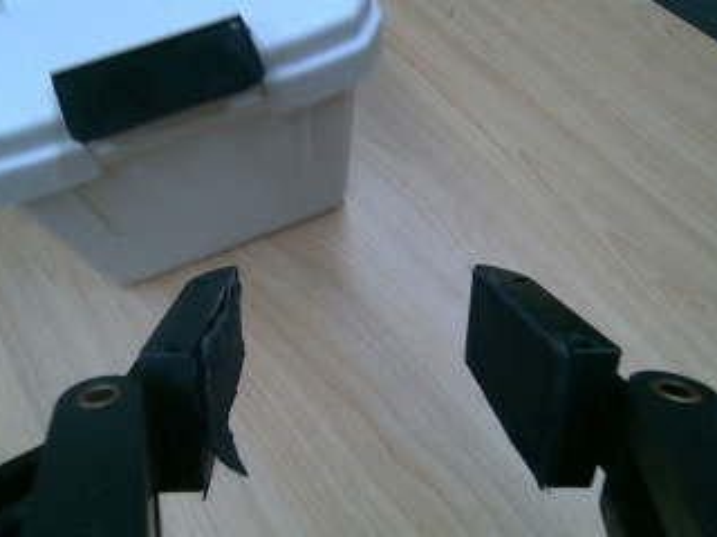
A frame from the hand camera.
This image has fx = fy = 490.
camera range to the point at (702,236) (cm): 31.0
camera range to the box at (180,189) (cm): 21.8
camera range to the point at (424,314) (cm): 28.3
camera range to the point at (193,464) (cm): 7.0
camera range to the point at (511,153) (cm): 33.1
